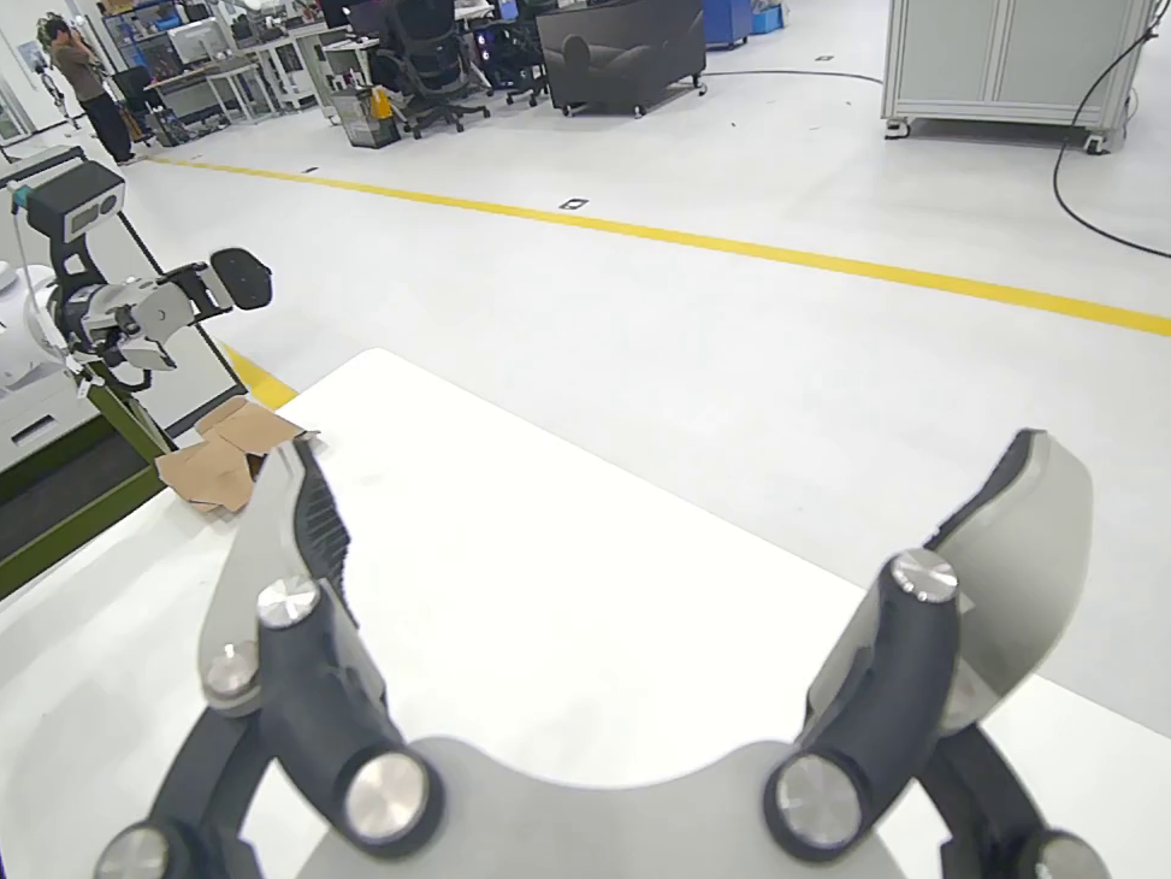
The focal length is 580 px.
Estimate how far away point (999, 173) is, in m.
2.468
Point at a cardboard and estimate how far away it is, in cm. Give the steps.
Location: (212, 473)
Endpoints: (185, 499), (269, 411)
Size in the image = √((269 − 185)² + (499 − 411)²) = 122 px
Physical size ≈ 13.2 cm
Distance = focal length × physical size ÷ size in the image = 580 × 13.2 ÷ 122 = 62.8 cm
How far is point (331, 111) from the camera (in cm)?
381.9
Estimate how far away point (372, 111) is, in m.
3.403
